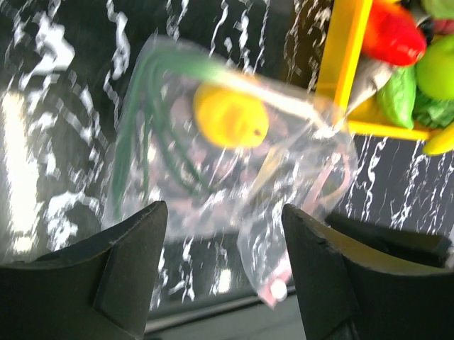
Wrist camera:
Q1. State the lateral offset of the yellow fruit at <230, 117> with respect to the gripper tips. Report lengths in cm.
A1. 0.4 to the right

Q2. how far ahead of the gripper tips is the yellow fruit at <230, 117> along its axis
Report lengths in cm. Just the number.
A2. 12.8

